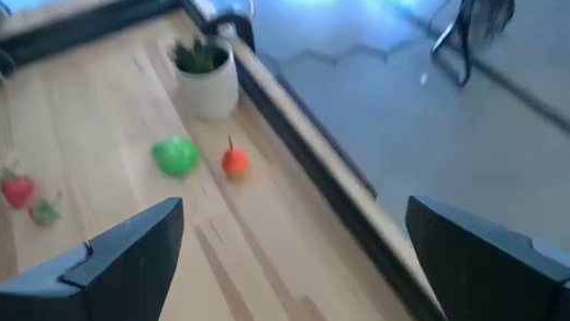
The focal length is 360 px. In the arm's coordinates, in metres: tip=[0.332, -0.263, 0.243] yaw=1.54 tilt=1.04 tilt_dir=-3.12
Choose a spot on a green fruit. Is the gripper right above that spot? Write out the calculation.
Green fruit: at (175, 152)
Where the gripper would land: below the picture
Error right in the picture ≈ -0.141 m
Error up in the picture ≈ 0.207 m
Picture right, in the arm's axes = (cos(yaw), sin(yaw)) = (cos(1.54), sin(1.54)) = (0.031, 1.000)
Picture up, in the arm's axes = (-sin(yaw), cos(yaw)) = (-1.000, 0.031)
Move = error right × picture right + error up × picture up = -0.141 × (0.031, 1.000) + 0.207 × (-1.000, 0.031) = (-0.211, -0.135) m
Target = tip + move = (0.332, -0.263) + (-0.211, -0.135) = (0.121, -0.398) m
Length of the move = √((-0.211)² + (-0.135)²) = 0.250 m
Lined up (within 0.02 m)? 0.250 ≥ 0.02, so no
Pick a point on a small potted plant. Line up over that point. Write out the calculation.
Small potted plant: at (203, 63)
Where the gripper would land: below the picture
Error right in the picture ≈ -0.104 m
Error up in the picture ≈ 0.299 m
Picture right, in the arm's axes = (cos(yaw), sin(yaw)) = (cos(1.54), sin(1.54)) = (0.031, 1.000)
Picture up, in the arm's axes = (-sin(yaw), cos(yaw)) = (-1.000, 0.031)
Move = error right × picture right + error up × picture up = -0.104 × (0.031, 1.000) + 0.299 × (-1.000, 0.031) = (-0.302, -0.095) m
Target = tip + move = (0.332, -0.263) + (-0.302, -0.095) = (0.030, -0.358) m
Length of the move = √((-0.302)² + (-0.095)²) = 0.317 m
Lined up before the move (within 0.02 m)? 0.317 ≥ 0.02, so no
